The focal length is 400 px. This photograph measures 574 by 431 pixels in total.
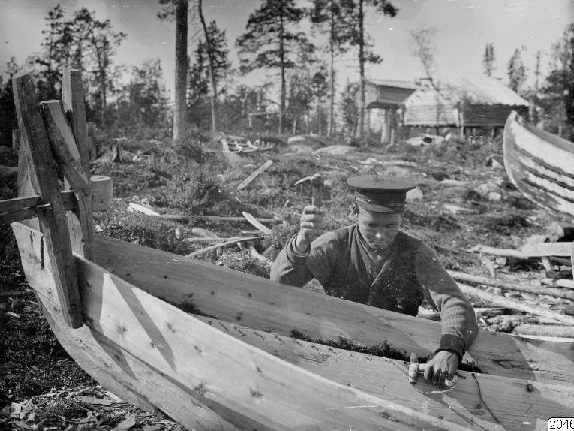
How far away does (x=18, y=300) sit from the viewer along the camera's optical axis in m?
2.99

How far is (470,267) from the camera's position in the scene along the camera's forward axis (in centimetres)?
439

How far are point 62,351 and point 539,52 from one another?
4.44m

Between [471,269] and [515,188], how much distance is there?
8.34 feet

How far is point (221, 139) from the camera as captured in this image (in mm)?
7060

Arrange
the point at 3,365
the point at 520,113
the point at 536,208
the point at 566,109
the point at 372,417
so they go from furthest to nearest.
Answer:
the point at 520,113 > the point at 536,208 > the point at 566,109 > the point at 3,365 > the point at 372,417

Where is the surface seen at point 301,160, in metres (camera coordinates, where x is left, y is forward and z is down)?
(-0.17, 4.87, -0.68)

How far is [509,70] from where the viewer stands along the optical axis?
3.82 meters

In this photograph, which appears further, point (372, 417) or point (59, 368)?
point (59, 368)

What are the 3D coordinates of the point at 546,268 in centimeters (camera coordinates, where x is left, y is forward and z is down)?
(-290, 445, 59)

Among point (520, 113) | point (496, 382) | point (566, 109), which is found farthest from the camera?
point (520, 113)

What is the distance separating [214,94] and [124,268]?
7.86ft

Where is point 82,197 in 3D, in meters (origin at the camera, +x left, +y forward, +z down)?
(1.08, 2.06, -0.09)

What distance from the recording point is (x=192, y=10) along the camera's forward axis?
318cm

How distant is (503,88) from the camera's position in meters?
5.97

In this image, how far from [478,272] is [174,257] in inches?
134

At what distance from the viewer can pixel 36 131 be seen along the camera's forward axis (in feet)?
6.14

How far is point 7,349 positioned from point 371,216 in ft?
8.14

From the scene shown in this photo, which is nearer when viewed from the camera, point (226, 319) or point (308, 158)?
point (226, 319)

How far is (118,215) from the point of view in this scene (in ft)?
11.9

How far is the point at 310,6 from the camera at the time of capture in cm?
339

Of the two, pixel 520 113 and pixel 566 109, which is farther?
pixel 520 113

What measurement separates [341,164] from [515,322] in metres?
2.25
